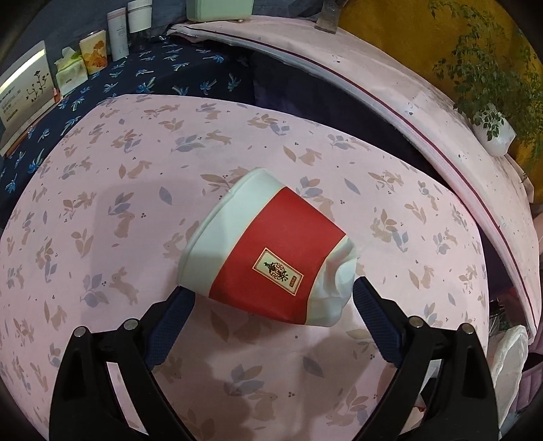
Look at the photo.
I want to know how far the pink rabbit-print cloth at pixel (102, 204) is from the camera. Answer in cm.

14.0 centimeters

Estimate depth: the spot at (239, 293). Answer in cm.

9.5 centimeters

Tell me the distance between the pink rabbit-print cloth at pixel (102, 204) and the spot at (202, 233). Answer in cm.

12.7 centimeters

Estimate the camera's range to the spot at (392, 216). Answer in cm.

17.8 centimeters

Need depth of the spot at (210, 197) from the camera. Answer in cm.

15.4 centimeters

